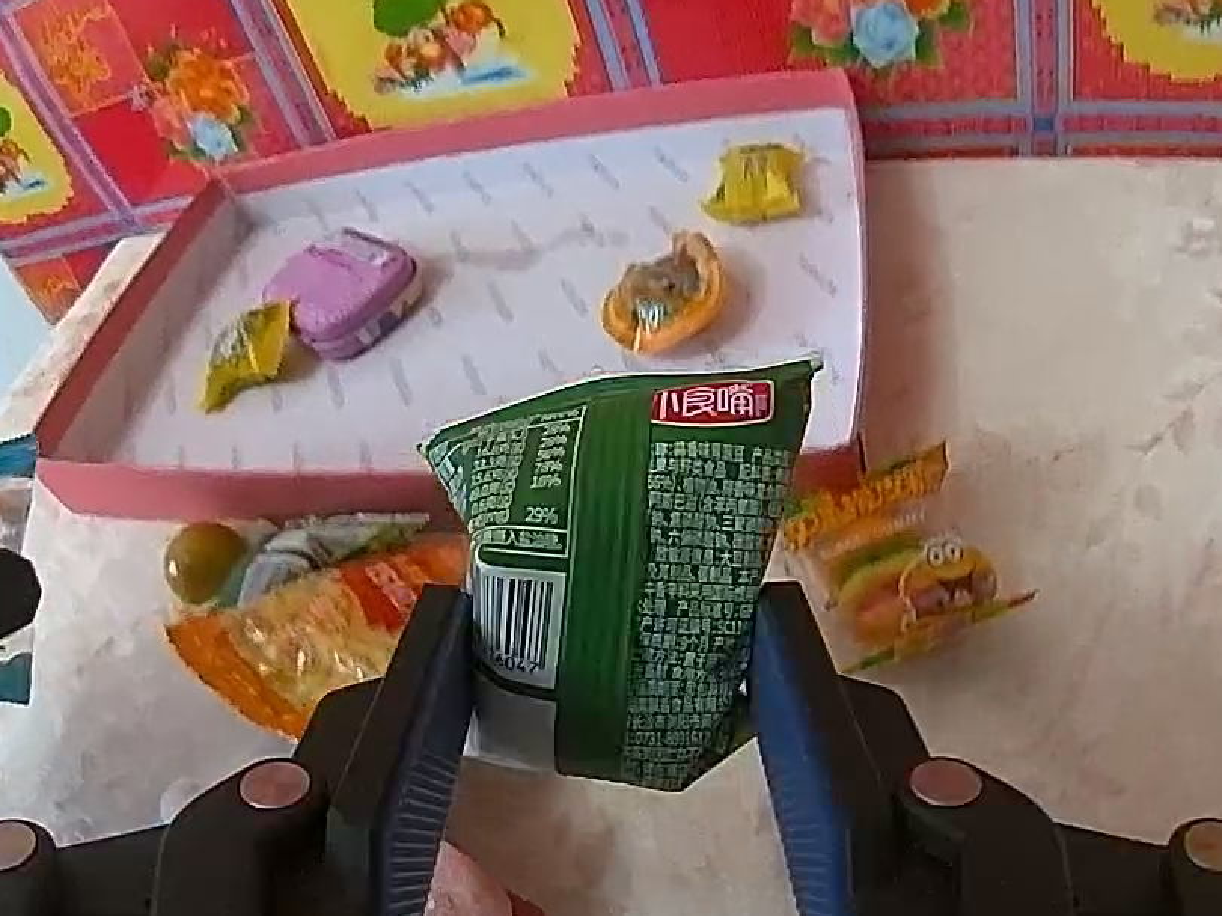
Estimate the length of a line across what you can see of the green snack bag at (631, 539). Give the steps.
True span ≈ 5.2 cm
Endpoints: (617, 376), (653, 786)
Apparent span = √((653 − 617)² + (786 − 376)²) = 412 px
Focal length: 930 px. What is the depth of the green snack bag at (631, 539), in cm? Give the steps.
Depth = focal length × true span ÷ apparent span = 930 × 5.2 ÷ 412 = 11.7 cm
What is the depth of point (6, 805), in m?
0.210
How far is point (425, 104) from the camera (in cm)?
35.4
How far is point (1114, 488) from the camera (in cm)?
20.0
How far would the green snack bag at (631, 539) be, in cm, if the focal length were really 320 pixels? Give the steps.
Depth = focal length × true span ÷ apparent span = 320 × 5.2 ÷ 412 = 4.0 cm
